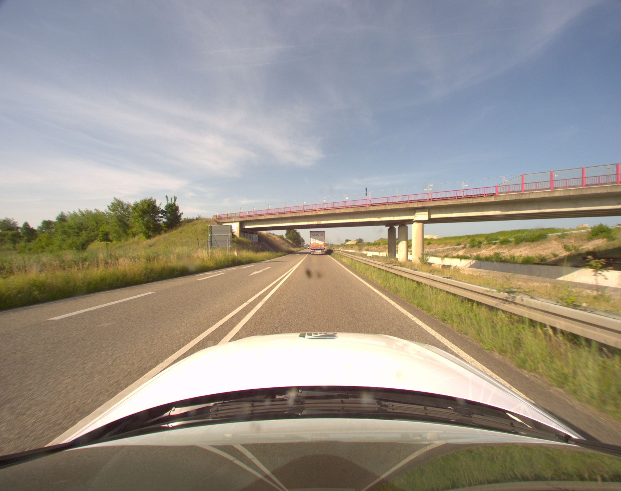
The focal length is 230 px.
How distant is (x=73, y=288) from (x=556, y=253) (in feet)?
196

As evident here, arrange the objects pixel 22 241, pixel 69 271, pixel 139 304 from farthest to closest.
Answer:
1. pixel 22 241
2. pixel 69 271
3. pixel 139 304

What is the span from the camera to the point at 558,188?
21.4 meters

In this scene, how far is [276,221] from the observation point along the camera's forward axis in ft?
130

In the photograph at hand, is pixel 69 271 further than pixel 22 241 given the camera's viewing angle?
No

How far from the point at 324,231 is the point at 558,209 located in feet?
90.0

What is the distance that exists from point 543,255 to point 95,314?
203 feet

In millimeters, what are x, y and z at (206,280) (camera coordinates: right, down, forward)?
(-5148, 1697, 11087)

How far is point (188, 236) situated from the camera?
36.5m

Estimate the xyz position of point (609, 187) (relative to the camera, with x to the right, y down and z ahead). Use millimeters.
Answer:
(24882, -4708, 19598)

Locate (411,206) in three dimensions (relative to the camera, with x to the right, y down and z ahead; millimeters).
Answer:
(11415, -4450, 27591)

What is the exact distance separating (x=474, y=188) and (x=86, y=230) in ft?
259

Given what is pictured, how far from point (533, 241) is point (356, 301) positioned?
64811 mm

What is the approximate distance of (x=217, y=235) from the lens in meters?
22.2

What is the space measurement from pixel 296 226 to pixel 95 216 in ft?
192

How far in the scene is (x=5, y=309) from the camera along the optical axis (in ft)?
20.8

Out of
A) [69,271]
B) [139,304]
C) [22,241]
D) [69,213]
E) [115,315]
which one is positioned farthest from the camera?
[22,241]

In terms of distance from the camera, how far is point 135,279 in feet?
34.5

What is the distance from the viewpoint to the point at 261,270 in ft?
50.0

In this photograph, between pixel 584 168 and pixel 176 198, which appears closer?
pixel 584 168

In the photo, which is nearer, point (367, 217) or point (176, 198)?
point (367, 217)

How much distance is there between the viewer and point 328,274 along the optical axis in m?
13.0

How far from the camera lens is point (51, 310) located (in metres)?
5.96
